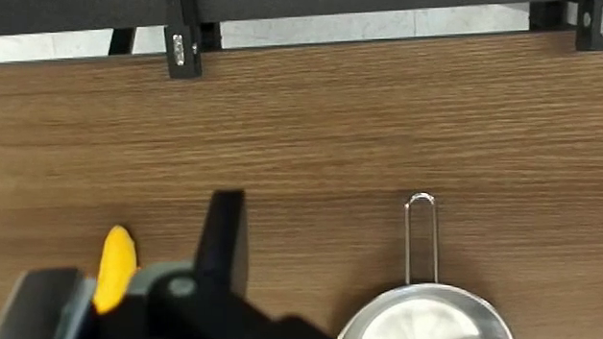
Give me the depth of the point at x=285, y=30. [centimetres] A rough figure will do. 78cm
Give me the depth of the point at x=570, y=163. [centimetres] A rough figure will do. 50cm
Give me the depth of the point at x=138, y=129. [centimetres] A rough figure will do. 50cm
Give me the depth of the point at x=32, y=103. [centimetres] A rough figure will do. 49cm
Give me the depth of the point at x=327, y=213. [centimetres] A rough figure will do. 51cm
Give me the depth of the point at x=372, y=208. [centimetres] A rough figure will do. 51cm
